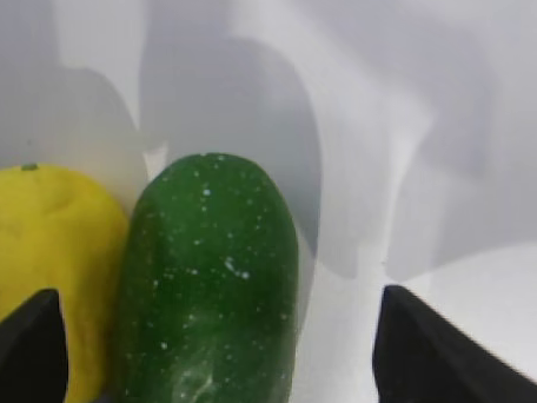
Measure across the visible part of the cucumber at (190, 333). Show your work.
Actual size ≈ 4.4 cm
Edge pixels: (114, 328), (295, 342)
Size in pixels = sqrt((295 - 114)^2 + (342 - 328)^2) = 182 px
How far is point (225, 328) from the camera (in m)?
0.120
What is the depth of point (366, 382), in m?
0.151
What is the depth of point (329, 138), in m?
0.135
